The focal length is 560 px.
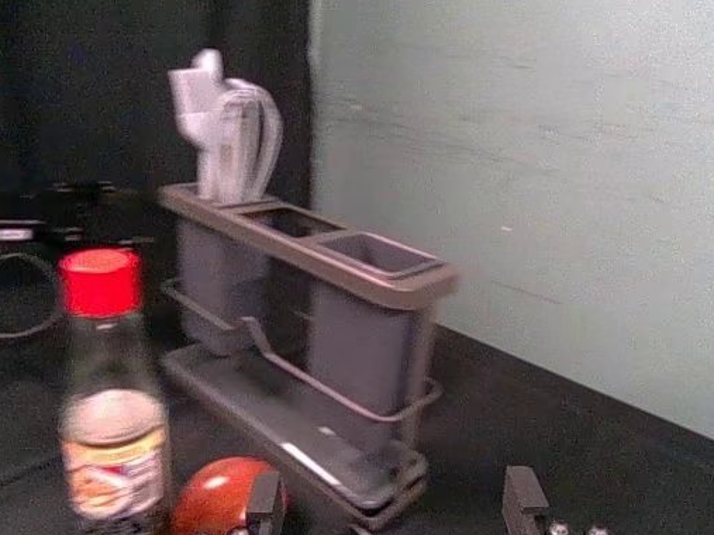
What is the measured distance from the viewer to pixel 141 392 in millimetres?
266

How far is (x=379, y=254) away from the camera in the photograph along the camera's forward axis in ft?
1.16

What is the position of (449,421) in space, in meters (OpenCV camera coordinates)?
(0.077, 0.128, 0.456)

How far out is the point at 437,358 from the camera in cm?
54.8

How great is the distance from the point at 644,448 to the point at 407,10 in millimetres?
729

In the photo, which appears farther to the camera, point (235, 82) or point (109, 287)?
point (235, 82)

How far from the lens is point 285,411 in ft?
1.40

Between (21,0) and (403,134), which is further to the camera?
(403,134)

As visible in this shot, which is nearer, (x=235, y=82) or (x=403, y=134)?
(x=235, y=82)

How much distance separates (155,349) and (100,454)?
256mm

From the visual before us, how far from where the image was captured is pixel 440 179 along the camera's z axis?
3.021 ft

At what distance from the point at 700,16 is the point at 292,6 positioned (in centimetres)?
62.1

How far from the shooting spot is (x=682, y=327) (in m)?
0.74

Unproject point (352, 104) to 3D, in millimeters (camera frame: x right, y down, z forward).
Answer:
(-8, -290, 999)

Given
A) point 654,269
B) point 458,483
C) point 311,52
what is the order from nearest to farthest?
point 458,483 → point 654,269 → point 311,52

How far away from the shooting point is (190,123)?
390mm

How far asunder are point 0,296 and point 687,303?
0.81 meters

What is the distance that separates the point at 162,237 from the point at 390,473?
21.89 inches

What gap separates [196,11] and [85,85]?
8.41 inches

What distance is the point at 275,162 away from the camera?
105.3 centimetres

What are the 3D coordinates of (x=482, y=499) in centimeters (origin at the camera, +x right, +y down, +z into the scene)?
(8.6, 15.9, 37.5)

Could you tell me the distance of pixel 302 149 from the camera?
1.04 meters

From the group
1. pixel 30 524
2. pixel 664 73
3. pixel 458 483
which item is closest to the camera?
pixel 30 524
